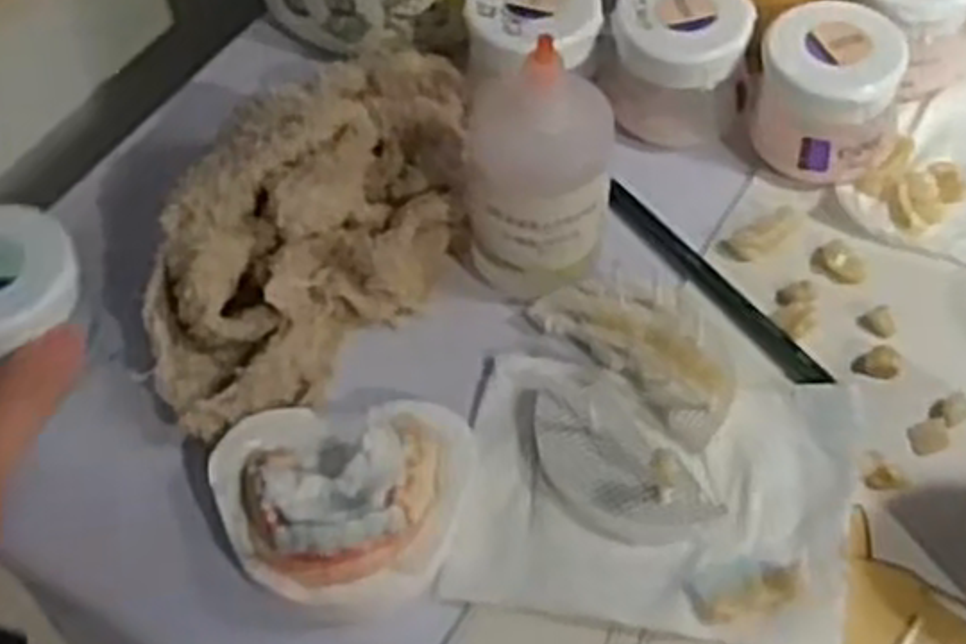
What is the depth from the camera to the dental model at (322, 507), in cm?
39.5
